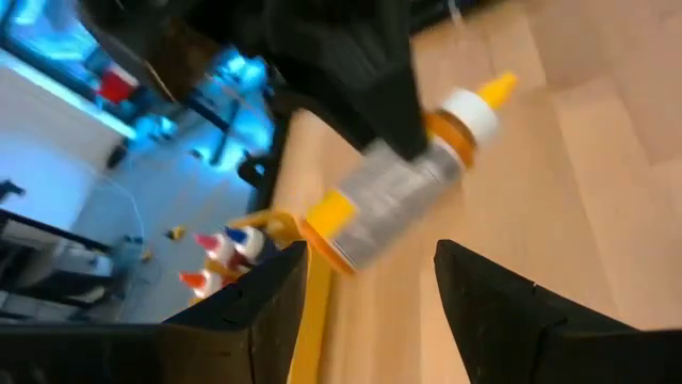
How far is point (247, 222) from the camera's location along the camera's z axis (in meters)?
0.397

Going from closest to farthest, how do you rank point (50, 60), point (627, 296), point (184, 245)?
point (627, 296), point (184, 245), point (50, 60)

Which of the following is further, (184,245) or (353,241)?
(184,245)

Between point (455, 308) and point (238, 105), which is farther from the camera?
point (238, 105)

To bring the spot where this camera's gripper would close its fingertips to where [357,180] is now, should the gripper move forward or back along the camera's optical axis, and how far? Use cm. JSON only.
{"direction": "forward", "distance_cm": 3.9}

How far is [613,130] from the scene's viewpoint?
0.919ft

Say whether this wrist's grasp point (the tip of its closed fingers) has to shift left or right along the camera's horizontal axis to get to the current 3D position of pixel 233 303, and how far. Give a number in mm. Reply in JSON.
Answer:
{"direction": "left", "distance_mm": 30}

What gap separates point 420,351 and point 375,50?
0.820ft

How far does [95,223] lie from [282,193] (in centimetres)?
440.6

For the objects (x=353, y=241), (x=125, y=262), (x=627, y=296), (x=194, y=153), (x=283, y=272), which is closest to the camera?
(x=283, y=272)

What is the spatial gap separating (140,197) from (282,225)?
3.765 meters

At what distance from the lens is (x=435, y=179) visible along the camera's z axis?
0.141 meters

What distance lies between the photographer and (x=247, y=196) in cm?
227.5

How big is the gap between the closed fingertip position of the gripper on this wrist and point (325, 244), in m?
0.035

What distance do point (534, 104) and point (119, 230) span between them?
3942 millimetres

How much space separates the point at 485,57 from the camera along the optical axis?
0.406m

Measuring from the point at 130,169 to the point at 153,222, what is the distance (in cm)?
163.9

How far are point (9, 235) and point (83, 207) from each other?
1558 millimetres

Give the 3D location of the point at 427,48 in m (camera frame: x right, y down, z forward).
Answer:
(0.117, -0.204, 0.477)

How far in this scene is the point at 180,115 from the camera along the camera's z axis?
403.1cm

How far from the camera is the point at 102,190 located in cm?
428.8

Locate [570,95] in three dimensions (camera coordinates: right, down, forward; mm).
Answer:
(211, -93, 317)

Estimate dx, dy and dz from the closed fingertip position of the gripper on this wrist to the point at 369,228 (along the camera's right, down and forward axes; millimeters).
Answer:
(0, -5, 31)

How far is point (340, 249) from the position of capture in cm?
14.0

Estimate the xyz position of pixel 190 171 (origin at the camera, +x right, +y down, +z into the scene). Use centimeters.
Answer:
(-138.1, -21.4, 308.5)

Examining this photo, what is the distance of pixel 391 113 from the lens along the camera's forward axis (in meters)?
0.137

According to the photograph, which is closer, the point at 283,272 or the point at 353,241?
the point at 283,272
